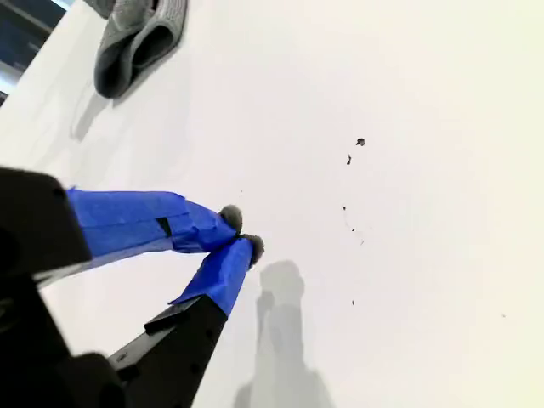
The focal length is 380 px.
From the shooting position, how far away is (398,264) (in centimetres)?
12.7

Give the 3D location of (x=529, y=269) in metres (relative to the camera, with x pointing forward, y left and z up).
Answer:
(0.106, -0.070, -0.018)

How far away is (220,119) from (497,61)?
0.427ft

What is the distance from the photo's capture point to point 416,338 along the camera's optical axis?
0.12m

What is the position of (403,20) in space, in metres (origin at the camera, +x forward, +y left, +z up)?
(0.157, -0.052, 0.074)

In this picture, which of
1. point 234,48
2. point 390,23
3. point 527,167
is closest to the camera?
point 527,167

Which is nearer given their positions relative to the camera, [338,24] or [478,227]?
[478,227]

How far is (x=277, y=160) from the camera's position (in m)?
0.17

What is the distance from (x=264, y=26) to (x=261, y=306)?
15.1 cm

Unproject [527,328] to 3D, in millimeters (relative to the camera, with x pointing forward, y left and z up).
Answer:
(102, -67, -33)

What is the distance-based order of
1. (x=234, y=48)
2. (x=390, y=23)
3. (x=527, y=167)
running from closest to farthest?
(x=527, y=167) < (x=390, y=23) < (x=234, y=48)

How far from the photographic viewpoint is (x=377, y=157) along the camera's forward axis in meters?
0.14

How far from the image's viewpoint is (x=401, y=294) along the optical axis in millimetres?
124

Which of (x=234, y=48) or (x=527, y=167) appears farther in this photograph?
(x=234, y=48)

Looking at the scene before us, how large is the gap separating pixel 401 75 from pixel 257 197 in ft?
0.25

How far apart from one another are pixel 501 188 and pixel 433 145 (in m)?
0.03

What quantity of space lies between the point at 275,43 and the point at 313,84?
0.144 ft

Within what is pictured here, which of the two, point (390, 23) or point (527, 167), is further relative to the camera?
point (390, 23)

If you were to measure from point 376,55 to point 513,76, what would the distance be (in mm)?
54

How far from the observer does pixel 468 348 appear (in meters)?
0.11

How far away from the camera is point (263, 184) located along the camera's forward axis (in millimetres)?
173

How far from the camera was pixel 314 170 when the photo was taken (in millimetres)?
159

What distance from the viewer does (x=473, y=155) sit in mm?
124
